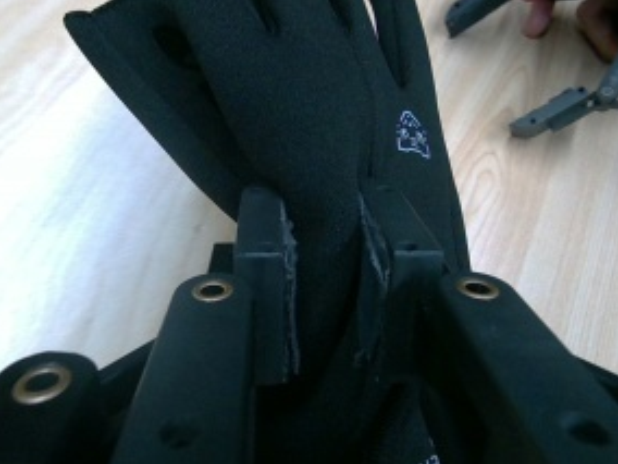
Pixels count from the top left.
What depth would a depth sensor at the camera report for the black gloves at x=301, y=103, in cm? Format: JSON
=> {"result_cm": 10.9}
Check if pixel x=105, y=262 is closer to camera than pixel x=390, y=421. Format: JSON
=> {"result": false}
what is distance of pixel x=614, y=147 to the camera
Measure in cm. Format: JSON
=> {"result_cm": 30.3}
